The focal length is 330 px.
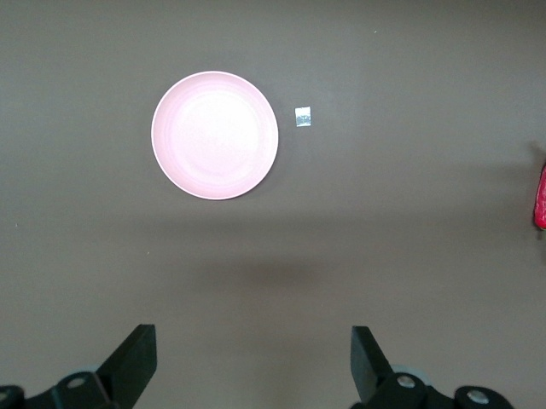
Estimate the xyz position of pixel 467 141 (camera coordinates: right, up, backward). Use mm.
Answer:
(326, 113, -556)

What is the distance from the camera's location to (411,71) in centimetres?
53.5

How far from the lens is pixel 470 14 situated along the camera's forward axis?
20.64 inches

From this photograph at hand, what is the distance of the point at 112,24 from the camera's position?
512 mm

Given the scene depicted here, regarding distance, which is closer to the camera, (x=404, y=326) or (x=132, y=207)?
(x=132, y=207)

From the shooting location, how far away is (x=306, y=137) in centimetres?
54.8

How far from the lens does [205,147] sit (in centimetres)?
54.0

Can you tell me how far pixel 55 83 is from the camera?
523mm

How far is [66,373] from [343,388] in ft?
1.692

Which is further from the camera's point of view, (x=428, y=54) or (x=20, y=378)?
(x=20, y=378)

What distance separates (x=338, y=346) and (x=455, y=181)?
1.182 feet

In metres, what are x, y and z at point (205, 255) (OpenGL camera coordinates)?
(-0.122, -0.081, -0.574)

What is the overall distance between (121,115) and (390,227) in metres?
0.488

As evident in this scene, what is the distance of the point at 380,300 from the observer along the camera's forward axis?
59.6cm

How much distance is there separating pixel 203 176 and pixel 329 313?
0.329 meters

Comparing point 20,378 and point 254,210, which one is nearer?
point 254,210

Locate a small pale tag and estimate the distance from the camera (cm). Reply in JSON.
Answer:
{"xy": [303, 117], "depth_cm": 54.2}

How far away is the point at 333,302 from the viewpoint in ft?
1.949
